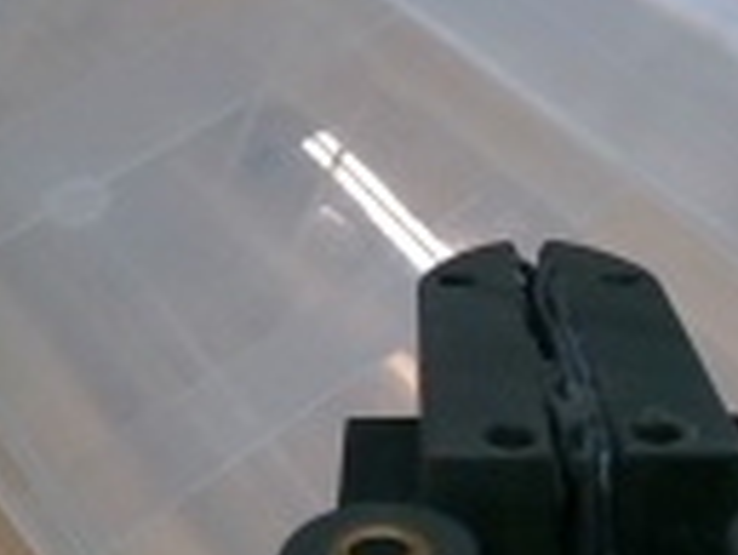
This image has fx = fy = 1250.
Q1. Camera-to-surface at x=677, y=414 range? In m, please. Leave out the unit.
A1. 0.083

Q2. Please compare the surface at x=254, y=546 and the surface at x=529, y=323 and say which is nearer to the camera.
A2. surface at x=529, y=323

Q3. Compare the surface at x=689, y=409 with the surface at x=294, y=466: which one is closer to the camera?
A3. surface at x=689, y=409

